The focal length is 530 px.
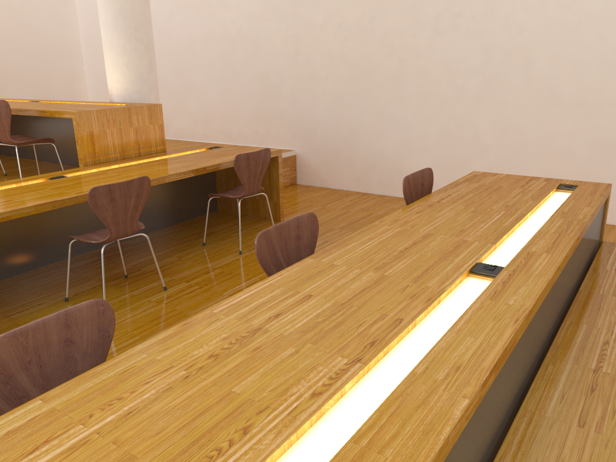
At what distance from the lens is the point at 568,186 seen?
2889mm

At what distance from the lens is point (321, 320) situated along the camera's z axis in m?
1.42

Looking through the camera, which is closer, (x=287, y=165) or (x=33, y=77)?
(x=287, y=165)

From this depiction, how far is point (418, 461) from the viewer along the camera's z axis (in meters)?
0.91

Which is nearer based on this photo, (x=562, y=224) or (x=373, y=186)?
(x=562, y=224)

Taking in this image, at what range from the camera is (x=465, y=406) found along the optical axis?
3.46ft

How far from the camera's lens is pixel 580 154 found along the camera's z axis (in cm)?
423

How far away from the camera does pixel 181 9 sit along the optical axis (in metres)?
6.22

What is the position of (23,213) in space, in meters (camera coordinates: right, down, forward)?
(-1.43, -0.09, 2.68)

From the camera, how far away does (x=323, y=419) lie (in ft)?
3.48

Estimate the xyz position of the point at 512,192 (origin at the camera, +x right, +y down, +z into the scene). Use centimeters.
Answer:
(105, -20, 275)

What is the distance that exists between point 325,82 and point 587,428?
4458mm

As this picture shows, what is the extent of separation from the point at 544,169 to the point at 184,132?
4.25 m

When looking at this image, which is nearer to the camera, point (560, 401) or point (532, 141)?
point (560, 401)

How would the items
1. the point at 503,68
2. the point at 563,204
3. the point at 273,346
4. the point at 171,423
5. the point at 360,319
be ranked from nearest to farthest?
the point at 171,423 → the point at 273,346 → the point at 360,319 → the point at 563,204 → the point at 503,68

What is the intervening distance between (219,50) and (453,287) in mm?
5150

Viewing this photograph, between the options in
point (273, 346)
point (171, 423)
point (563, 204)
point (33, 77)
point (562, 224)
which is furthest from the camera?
point (33, 77)

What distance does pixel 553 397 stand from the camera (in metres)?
1.59

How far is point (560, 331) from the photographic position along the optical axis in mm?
1979

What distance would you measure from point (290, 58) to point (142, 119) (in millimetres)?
2027

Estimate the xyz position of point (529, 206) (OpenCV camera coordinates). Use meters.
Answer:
(1.03, -0.11, 2.48)

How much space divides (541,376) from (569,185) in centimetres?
156

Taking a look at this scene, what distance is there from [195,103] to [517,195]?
4699 mm
